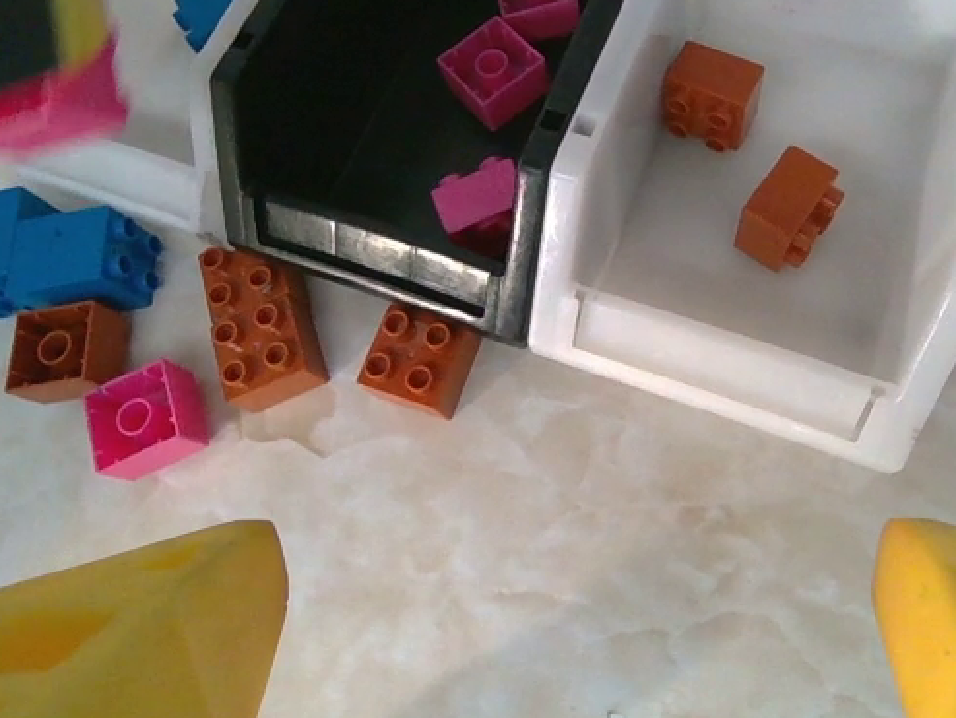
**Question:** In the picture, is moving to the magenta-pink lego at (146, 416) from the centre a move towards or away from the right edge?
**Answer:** Away from.

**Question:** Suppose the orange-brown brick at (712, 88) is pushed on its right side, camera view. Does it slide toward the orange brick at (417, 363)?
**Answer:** Yes.

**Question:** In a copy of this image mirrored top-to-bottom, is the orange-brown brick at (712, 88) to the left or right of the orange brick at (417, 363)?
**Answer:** Right.

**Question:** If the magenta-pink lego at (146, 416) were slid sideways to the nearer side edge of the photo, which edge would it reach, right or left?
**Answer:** Left.

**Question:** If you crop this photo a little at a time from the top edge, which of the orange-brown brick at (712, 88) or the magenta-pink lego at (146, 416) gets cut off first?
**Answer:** The orange-brown brick.

